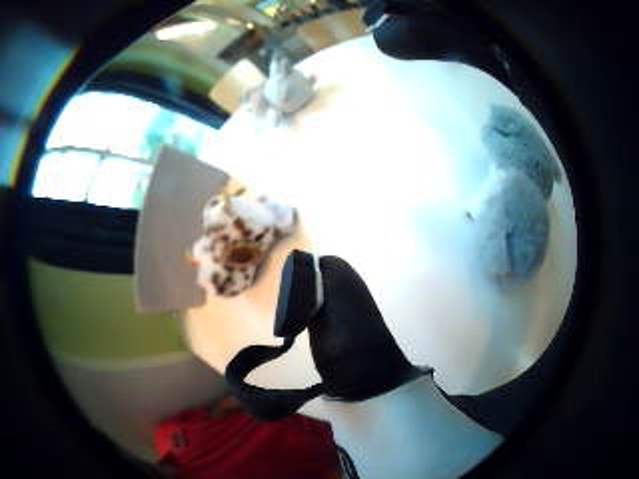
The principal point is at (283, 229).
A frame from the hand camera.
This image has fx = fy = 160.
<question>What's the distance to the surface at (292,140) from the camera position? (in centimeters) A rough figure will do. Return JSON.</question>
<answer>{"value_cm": 20}</answer>
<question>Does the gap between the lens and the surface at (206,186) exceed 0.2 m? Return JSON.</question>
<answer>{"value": true}</answer>
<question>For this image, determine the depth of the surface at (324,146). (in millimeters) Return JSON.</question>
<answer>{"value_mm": 168}</answer>
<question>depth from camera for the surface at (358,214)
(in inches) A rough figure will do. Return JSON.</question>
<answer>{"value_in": 5}</answer>
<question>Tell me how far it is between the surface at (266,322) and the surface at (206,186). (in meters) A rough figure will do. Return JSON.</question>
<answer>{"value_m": 0.26}</answer>
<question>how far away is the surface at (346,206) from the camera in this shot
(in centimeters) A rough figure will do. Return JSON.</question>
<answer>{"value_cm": 14}</answer>
